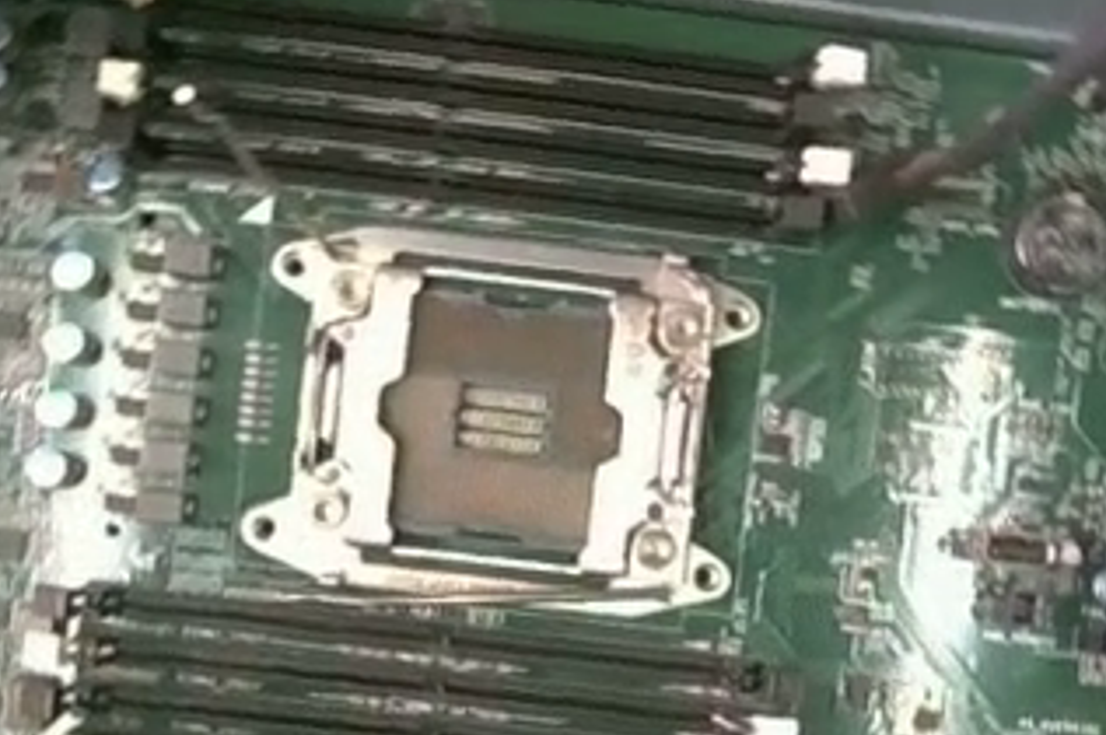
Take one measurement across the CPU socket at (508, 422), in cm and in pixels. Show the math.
Real size ≈ 8.3 cm
Edges: (301, 400), (698, 443)
Apparent size = √((698 − 301)² + (443 − 400)²) = 399 px
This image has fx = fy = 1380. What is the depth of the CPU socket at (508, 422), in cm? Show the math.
Distance = focal length × real size / apparent size = 1380 × 8.3 / 399 = 28.7 cm
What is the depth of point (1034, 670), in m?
0.295
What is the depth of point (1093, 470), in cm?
29.5
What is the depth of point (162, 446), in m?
0.286
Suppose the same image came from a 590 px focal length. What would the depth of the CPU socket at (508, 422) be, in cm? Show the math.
Distance = focal length × real size / apparent size = 590 × 8.3 / 399 = 12.3 cm
